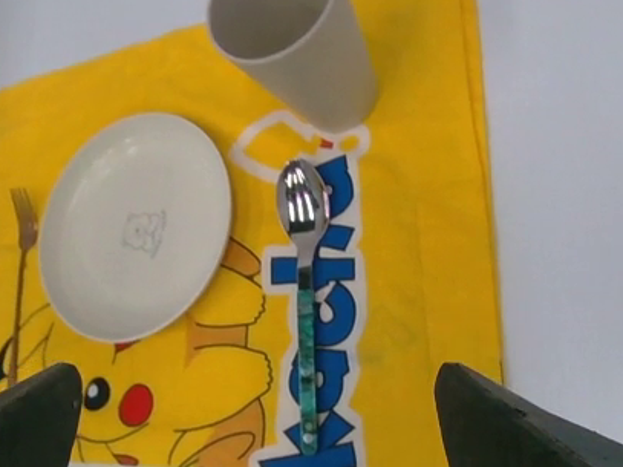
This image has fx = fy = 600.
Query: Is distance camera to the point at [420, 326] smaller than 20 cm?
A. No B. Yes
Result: A. No
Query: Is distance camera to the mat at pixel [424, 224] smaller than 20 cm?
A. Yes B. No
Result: B. No
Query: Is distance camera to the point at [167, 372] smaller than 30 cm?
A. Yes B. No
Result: B. No
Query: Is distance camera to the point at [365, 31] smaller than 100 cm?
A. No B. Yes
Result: B. Yes
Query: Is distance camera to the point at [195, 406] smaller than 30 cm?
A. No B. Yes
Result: A. No
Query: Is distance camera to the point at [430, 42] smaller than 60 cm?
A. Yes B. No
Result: A. Yes
